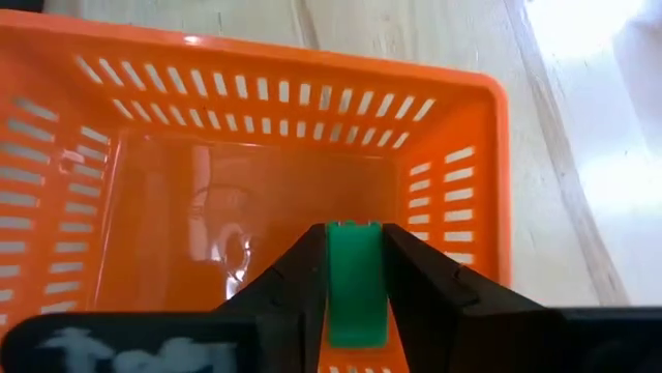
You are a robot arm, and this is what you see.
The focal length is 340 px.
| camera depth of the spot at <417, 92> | 0.106m |
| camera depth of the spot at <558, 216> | 0.159m |
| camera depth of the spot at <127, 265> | 0.132m |
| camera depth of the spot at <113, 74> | 0.106m |
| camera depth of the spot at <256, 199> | 0.143m |
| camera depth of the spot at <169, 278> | 0.133m |
